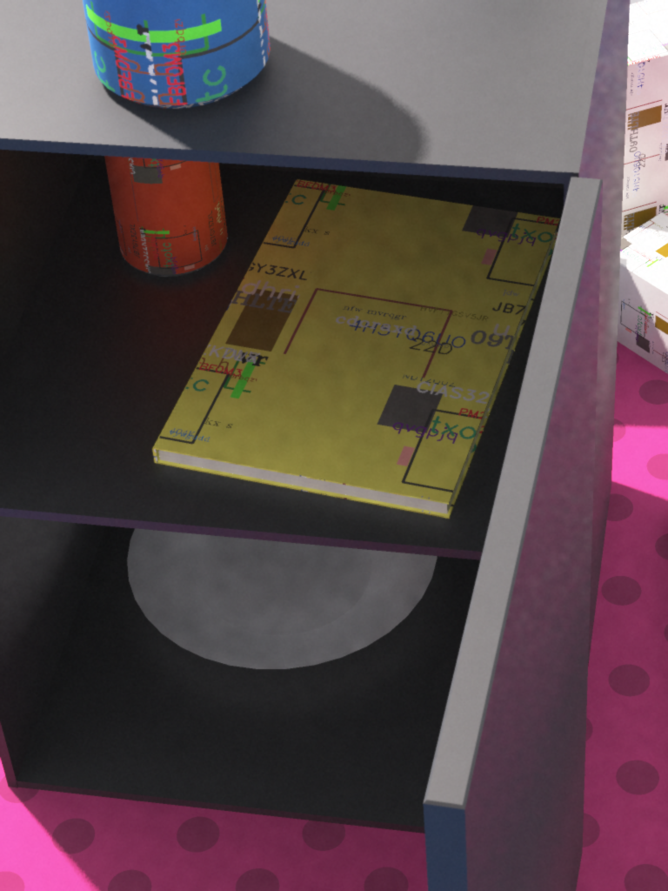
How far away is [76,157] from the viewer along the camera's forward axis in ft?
4.516

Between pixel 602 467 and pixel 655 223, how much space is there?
0.984ft

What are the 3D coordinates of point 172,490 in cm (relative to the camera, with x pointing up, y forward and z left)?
(-2.4, 118.3, 8.8)

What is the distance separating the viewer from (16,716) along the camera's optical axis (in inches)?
53.18

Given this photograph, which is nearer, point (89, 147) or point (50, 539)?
point (89, 147)

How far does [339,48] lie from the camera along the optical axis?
1.034m

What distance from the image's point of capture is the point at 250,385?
122.2 cm

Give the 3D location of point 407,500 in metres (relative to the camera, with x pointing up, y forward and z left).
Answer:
(-0.029, 1.158, -0.039)

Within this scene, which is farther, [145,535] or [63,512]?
[145,535]

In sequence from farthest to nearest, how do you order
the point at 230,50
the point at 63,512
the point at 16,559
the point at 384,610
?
the point at 384,610 > the point at 16,559 > the point at 63,512 > the point at 230,50

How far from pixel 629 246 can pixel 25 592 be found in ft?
1.735

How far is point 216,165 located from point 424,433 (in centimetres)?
22.1

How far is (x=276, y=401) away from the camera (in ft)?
3.972

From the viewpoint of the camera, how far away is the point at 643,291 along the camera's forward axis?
1.572m

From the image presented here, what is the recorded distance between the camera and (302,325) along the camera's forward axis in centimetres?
125.5

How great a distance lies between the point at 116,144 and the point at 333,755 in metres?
0.506

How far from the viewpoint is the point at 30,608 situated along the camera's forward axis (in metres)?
1.361

